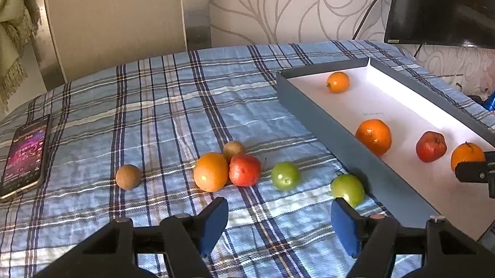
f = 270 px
Does the orange @ (210, 171) measure wider than 50 millimetres across?

nope

Which is further off, the orange @ (210, 171) or the tray?

tray

Where along the depth axis is the red apple @ (430, 148), counting from the camera, in millimetres? A rough figure will do. Digits only.

256

